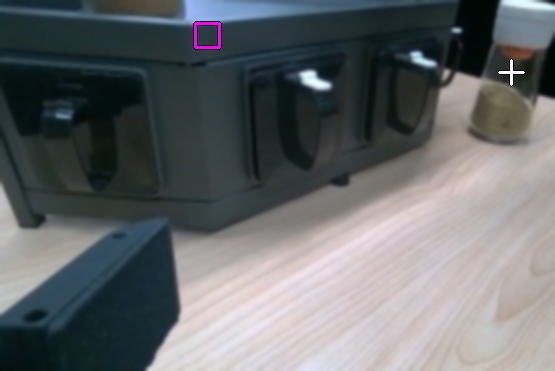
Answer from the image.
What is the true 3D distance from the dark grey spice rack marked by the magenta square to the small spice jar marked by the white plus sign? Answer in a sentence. The actual distance between the dark grey spice rack marked by the magenta square and the small spice jar marked by the white plus sign is close to 15.0 inches.
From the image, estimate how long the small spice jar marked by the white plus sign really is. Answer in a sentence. Measured along its longest side, the small spice jar marked by the white plus sign is about 6.4 inches.
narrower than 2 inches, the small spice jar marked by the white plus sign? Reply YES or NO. NO
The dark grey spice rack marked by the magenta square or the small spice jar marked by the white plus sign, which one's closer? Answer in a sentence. From the camera's viewpoint, the closer of the small spice jar marked by the white plus sign and the dark grey spice rack marked by the magenta square is the dark grey spice rack.
